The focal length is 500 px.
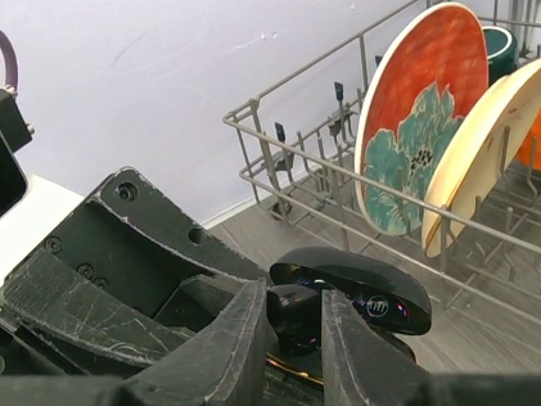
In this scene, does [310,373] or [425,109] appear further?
[425,109]

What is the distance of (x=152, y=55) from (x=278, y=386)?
0.508 metres

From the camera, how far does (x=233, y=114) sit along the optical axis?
0.520 metres

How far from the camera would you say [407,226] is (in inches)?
19.21

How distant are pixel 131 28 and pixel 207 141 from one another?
16.6 cm

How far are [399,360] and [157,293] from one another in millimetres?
134

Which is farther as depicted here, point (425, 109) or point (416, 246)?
point (416, 246)

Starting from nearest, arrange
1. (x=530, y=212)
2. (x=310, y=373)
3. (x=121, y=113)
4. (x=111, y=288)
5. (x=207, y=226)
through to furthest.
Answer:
(x=310, y=373) → (x=111, y=288) → (x=530, y=212) → (x=121, y=113) → (x=207, y=226)

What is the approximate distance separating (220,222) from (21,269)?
0.485 metres

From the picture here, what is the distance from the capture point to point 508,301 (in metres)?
0.465

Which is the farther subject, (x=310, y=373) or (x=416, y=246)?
(x=416, y=246)

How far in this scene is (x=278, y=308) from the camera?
0.144 metres

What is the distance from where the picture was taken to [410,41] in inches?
16.08

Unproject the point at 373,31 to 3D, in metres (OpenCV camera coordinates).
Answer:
(0.141, -0.233, 0.697)

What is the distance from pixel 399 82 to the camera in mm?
428

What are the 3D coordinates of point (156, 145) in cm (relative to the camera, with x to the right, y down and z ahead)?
(-14.1, -7.0, 64.4)

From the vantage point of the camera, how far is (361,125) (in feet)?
1.286

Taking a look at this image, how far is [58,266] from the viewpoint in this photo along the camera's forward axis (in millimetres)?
175

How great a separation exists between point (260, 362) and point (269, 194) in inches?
22.17

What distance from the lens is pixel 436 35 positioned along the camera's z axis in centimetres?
43.4

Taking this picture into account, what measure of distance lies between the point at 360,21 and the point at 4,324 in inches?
24.30

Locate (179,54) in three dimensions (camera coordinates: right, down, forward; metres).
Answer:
(-0.104, -0.170, 0.601)

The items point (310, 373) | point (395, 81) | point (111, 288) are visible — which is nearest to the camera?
point (310, 373)
